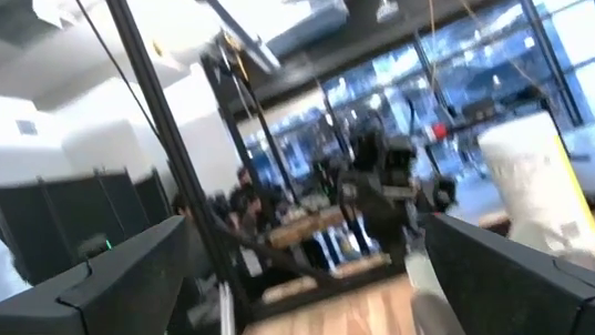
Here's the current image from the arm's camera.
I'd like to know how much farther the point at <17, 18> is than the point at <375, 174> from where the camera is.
about 169 cm
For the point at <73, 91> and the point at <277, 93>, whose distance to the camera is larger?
the point at <277, 93>
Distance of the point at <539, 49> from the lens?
about 408 cm
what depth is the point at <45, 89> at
about 327 cm
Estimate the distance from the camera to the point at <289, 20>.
about 368 cm
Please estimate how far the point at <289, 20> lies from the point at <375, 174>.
about 343 cm
